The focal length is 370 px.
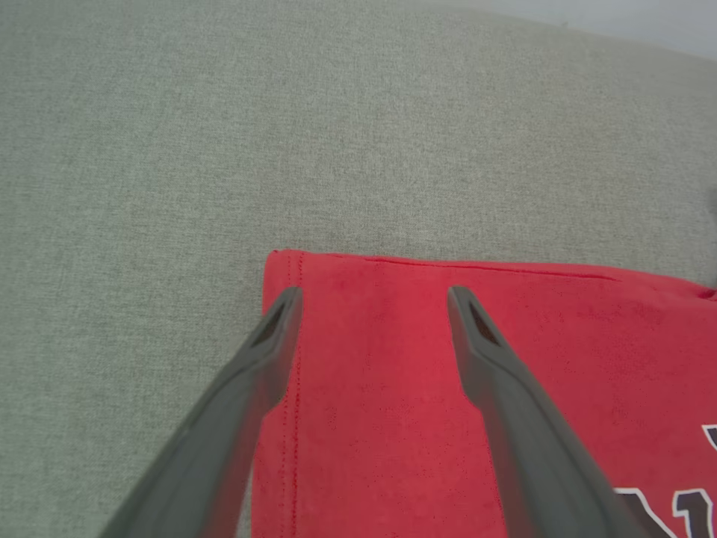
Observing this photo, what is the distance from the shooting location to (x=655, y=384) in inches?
6.93

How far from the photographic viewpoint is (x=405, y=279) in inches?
6.92

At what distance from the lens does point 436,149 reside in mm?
205

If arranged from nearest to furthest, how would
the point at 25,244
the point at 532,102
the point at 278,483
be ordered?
the point at 278,483 → the point at 25,244 → the point at 532,102

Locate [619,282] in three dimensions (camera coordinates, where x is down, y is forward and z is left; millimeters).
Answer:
(7, 186, -138)

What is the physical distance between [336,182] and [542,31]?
0.208 m

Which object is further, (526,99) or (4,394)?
(526,99)

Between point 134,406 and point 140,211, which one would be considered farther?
point 140,211

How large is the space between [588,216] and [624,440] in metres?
0.117

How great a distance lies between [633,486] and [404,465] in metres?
0.110

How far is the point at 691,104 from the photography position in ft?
0.824

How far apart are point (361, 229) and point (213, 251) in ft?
0.237

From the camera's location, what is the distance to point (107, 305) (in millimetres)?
167

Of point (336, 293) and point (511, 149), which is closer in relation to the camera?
point (336, 293)

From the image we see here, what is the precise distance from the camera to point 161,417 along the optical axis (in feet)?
0.516

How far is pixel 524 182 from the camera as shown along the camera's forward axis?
204 mm

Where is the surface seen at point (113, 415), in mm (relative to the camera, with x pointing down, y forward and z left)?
(62, 156, 103)

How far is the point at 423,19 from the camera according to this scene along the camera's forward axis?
0.249 m

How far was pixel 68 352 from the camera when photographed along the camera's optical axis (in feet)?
0.527

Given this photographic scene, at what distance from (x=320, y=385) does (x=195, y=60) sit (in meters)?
0.200

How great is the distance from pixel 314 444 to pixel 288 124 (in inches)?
6.42

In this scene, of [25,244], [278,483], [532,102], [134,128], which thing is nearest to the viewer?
[278,483]

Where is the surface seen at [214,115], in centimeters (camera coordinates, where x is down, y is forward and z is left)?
(-8.5, 20.1, 7.9)
